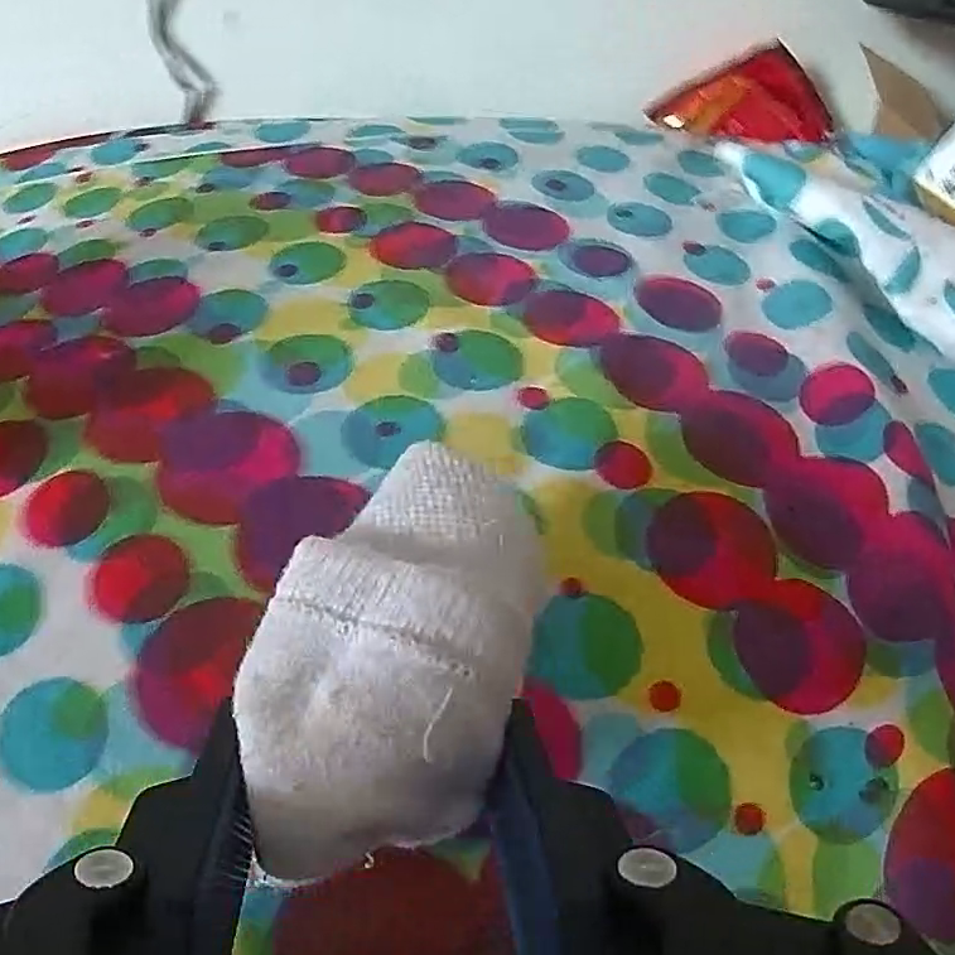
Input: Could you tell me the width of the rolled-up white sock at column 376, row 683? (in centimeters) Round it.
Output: 4 cm
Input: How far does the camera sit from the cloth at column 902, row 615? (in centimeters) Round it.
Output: 14 cm
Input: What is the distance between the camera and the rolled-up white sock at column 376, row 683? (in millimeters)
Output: 100 mm
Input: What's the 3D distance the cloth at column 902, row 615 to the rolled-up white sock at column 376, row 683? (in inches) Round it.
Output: 5 in
